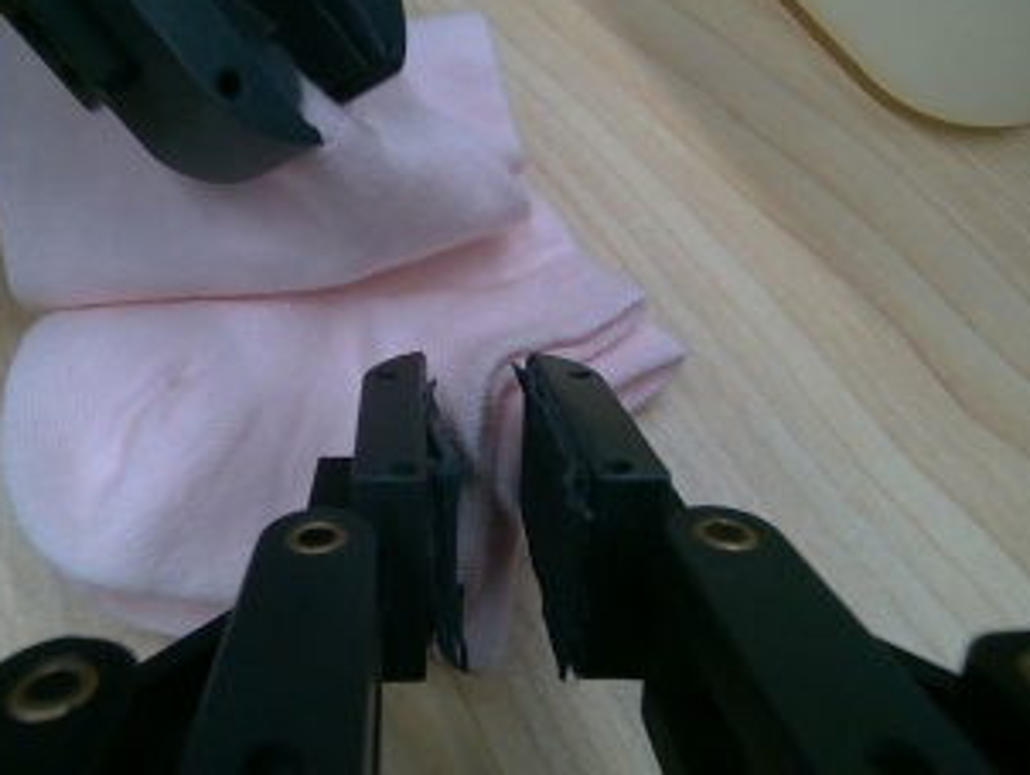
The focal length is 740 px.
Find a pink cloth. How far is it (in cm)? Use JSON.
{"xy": [185, 397], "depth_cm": 10.1}
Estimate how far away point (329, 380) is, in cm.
10.6
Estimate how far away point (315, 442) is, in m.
0.103
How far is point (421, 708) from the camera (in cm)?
10.4
